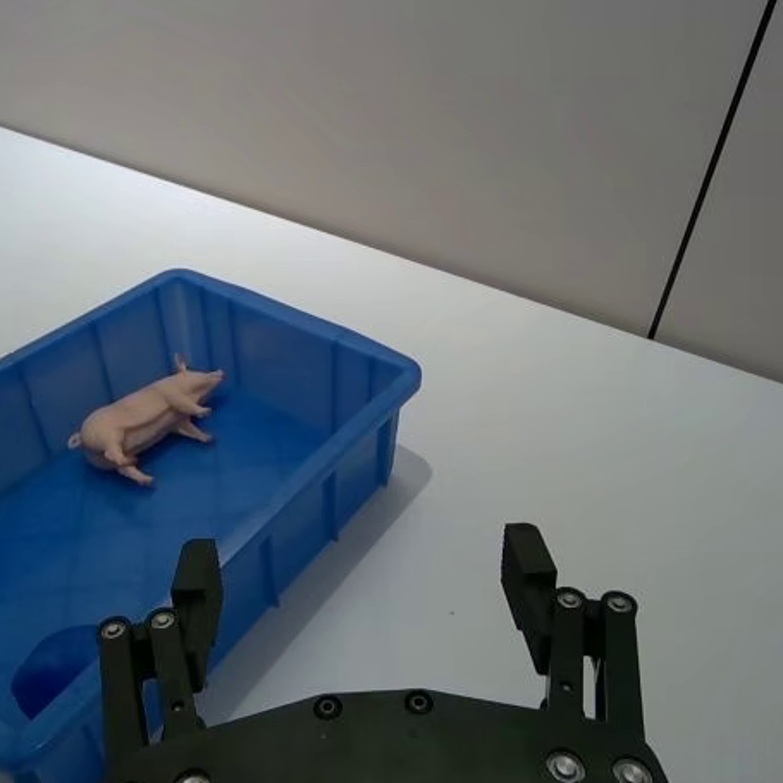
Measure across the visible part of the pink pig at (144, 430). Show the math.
Actual span ≈ 9.1 cm
Endpoints: (98, 465), (223, 373)
Span in pixels = √((223 − 98)² + (465 − 373)²) = 155 px
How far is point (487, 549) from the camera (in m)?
0.341
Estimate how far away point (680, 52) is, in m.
0.401
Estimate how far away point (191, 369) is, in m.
0.438
